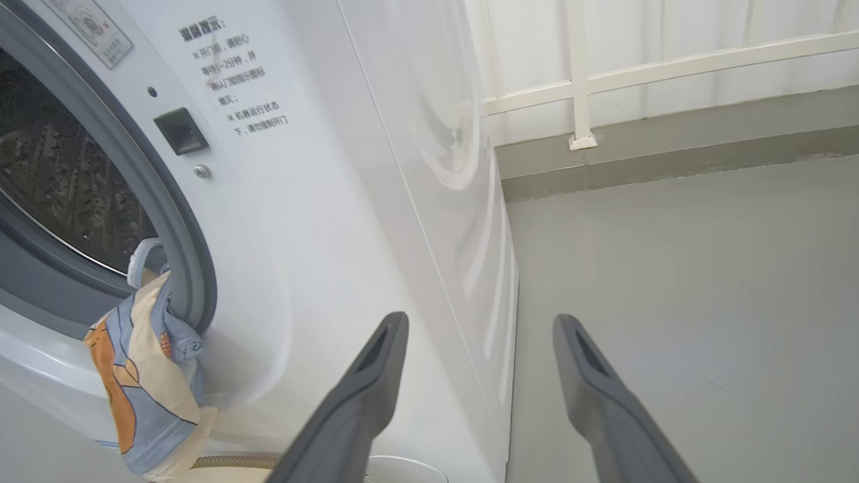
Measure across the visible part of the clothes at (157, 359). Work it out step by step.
Actual size ~ 8.3 cm
Endpoints: (101, 378), (203, 344)
Size in the image = sqrt((203 - 101)**2 + (378 - 344)**2) = 108 px
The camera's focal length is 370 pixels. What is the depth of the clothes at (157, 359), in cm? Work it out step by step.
Distance = focal length * actual size / size in the image = 370 * 8.3 / 108 = 28.4 cm
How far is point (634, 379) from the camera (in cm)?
47.2
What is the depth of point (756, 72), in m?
0.79
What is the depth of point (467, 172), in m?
0.36
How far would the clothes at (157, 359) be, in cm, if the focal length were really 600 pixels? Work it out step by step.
Distance = focal length * actual size / size in the image = 600 * 8.3 / 108 = 46.1 cm
